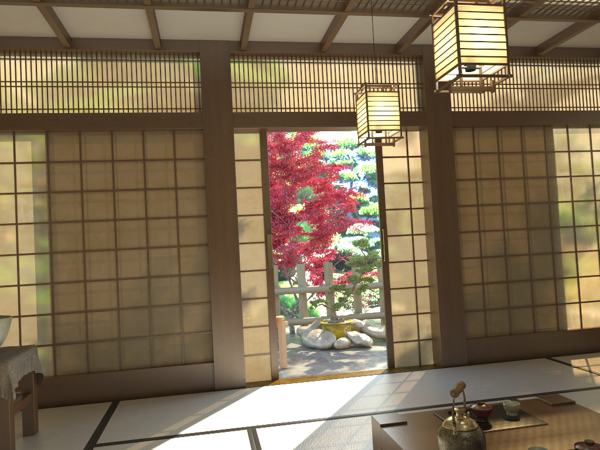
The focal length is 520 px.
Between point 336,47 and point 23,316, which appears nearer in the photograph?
point 23,316

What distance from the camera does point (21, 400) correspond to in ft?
10.9

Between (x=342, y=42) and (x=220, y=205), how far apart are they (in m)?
1.85

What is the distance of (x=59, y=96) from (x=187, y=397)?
8.86 feet

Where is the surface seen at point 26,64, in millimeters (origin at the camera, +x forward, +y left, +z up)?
(4305, 2264, 1332)

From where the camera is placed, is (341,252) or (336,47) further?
(341,252)

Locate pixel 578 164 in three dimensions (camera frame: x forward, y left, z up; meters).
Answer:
(5.19, -2.78, 0.61)

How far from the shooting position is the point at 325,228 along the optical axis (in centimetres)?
821

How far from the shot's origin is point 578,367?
4482mm

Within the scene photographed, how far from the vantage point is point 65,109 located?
4342mm

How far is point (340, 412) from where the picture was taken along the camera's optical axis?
3.63 meters

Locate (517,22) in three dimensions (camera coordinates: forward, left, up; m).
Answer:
(4.25, -1.77, 1.65)

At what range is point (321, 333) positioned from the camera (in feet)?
21.4

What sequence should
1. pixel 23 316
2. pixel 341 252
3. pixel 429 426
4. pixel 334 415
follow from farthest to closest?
pixel 341 252 → pixel 23 316 → pixel 334 415 → pixel 429 426

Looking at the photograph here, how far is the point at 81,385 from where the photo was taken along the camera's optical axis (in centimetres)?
422

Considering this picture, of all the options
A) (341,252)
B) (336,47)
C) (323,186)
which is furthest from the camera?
(341,252)

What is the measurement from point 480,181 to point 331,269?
116 inches

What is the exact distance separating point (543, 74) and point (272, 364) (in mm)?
3866

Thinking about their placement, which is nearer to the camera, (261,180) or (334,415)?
(334,415)

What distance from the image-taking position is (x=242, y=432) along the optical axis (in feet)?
10.9

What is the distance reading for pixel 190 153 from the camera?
4.51 m

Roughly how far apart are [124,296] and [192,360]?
0.78 m

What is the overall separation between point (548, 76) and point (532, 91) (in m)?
0.25
